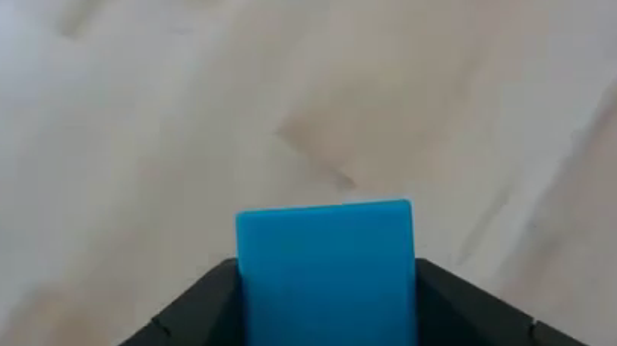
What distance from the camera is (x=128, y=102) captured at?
7.17 inches

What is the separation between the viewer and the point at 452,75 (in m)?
0.180

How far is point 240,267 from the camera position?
93 mm

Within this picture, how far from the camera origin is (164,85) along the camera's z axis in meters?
0.183

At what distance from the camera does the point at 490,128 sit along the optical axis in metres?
0.175

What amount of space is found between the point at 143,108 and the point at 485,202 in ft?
0.416

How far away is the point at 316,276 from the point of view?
9.2 centimetres

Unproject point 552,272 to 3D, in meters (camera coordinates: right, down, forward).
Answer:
(0.081, 0.033, 0.165)

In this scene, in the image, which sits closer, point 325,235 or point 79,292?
point 325,235

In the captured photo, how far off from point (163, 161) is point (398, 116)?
0.283 feet

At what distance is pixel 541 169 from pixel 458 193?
0.098ft

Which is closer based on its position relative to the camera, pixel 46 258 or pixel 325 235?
pixel 325 235

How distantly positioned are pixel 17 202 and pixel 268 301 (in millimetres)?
132

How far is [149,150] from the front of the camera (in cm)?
17.8

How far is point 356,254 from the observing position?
9.3 cm

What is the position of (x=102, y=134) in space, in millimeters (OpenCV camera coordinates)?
(-77, -14, 180)

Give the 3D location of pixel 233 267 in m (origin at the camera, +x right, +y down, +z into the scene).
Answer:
(-0.015, 0.019, 0.097)

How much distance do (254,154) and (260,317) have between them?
0.303ft

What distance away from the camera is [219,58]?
0.184 meters

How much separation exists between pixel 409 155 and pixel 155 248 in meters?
0.095
